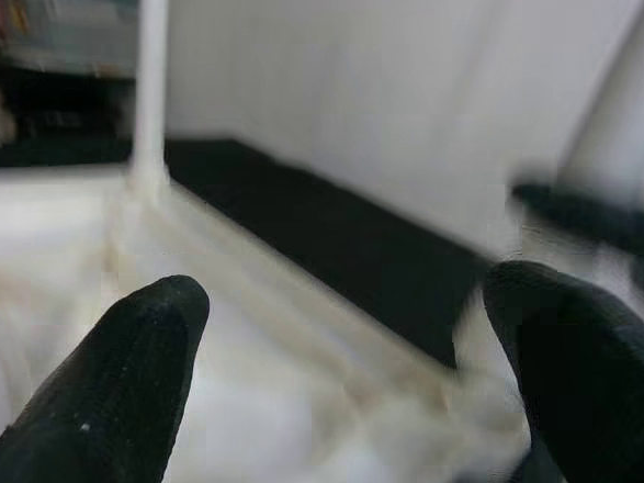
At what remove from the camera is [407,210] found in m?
0.82

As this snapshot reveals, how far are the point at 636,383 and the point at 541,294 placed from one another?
2.2 cm

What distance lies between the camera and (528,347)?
0.08 meters

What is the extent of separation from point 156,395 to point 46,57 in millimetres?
1071

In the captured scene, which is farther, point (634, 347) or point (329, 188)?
point (329, 188)

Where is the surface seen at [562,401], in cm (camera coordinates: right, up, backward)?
(3.9, -2.6, -7.4)

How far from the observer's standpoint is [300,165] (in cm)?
90.6

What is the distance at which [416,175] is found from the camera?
80.0 cm

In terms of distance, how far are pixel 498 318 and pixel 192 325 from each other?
62 mm

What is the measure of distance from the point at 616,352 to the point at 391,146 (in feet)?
2.55

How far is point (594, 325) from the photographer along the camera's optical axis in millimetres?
69

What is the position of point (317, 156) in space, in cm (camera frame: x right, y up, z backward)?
(-0.9, 16.9, -89.0)

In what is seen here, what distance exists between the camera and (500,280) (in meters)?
0.10

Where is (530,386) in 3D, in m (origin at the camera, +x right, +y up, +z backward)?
(0.037, -0.026, -0.081)

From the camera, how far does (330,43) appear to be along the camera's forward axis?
835 millimetres

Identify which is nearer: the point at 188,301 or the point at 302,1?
the point at 188,301

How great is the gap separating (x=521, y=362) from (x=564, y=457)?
0.02m

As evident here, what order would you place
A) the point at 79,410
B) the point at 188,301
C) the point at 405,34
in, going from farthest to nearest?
the point at 405,34 → the point at 188,301 → the point at 79,410

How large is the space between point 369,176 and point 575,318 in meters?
0.79

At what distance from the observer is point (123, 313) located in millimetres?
72

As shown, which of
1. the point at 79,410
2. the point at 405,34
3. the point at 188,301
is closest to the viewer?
the point at 79,410

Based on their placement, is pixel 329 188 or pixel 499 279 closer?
pixel 499 279

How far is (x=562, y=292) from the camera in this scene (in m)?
0.08
